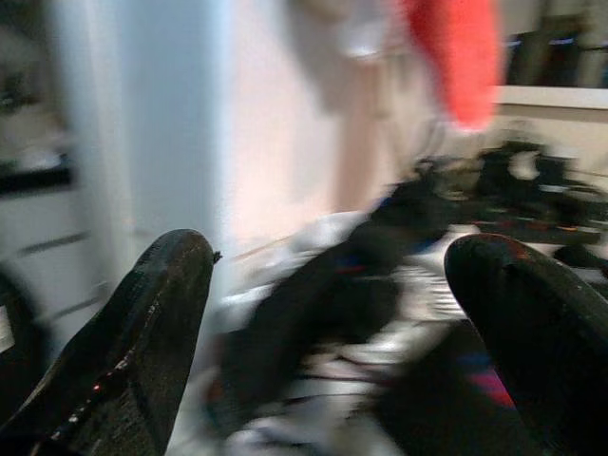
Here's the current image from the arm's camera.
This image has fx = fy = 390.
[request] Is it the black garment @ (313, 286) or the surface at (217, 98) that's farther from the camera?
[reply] The surface at (217, 98).
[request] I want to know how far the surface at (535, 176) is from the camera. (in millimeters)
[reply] About 705 millimeters.
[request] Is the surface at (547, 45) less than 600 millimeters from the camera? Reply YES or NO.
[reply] NO.
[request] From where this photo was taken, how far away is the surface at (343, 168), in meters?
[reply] About 0.464 meters.
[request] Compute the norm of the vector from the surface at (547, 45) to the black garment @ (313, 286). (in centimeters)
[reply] About 90.6 centimeters.
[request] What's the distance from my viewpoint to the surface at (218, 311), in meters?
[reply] About 0.352 meters.
